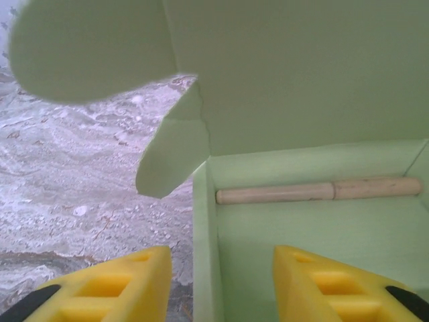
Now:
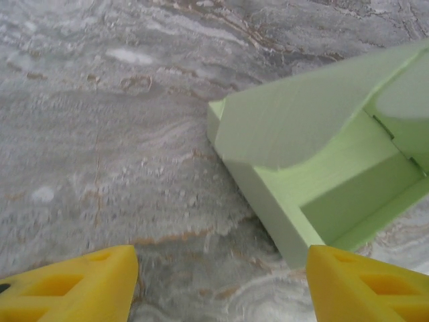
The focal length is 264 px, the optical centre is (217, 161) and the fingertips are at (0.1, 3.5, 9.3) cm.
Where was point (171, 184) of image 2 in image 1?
[163, 226]
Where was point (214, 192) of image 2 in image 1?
[193, 243]
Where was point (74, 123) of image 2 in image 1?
[126, 171]
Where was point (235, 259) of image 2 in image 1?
[180, 316]
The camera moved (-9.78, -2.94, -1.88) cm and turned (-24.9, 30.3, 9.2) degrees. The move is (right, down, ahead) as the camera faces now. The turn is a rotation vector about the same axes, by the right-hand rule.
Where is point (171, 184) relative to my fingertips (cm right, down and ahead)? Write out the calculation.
Match in image 1: (163, 226)
Lens distortion: small
Without the rotation = (163, 226) rotated by (24.9, -30.3, -9.2) degrees = (-12, 133)
Parallax in x = -12 - 171 = -183 px
Pixels from centre = -12 - 217 = -229 px
Depth = (focal length * move right - pixels from centre * move ahead) / parallax = (264 * (-9.78) - (-229) * (-1.88)) / (-183) = (-2581.92 - 430.52) / (-183) = -3012.44 / (-183) = 16.5 cm
Right of the camera = (x - centre x) * depth / focal length = (171 - 217) * 16.5 / 264 = -2.9 cm
Down from the camera = (y - centre y) * depth / focal length = (184 - 161) * 16.5 / 264 = 1.4 cm
From the fingertips = (right, down, depth) - fingertips = (-2.9, 1.4, 16.5) - (0.1, 3.5, 9.3) = (-3.0, -2.1, 7.2) cm
If I closed now, would that point be between the fingertips? no
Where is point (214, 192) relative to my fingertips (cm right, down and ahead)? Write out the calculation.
Match in image 1: (193, 243)
Lens distortion: small
Without the rotation = (193, 243) rotated by (24.9, -30.3, -9.2) degrees = (39, 144)
Parallax in x = 39 - 214 = -175 px
Pixels from centre = 39 - 217 = -178 px
Depth = (focal length * move right - pixels from centre * move ahead) / parallax = (264 * (-9.78) - (-178) * (-1.88)) / (-175) = (-2581.92 - 334.64) / (-175) = -2916.56 / (-175) = 16.7 cm
Right of the camera = (x - centre x) * depth / focal length = (214 - 217) * 16.7 / 264 = -0.2 cm
Down from the camera = (y - centre y) * depth / focal length = (192 - 161) * 16.7 / 264 = 2.0 cm
From the fingertips = (right, down, depth) - fingertips = (-0.2, 2.0, 16.7) - (0.1, 3.5, 9.3) = (-0.3, -1.5, 7.4) cm
If I closed now, would that point be between the fingertips? no
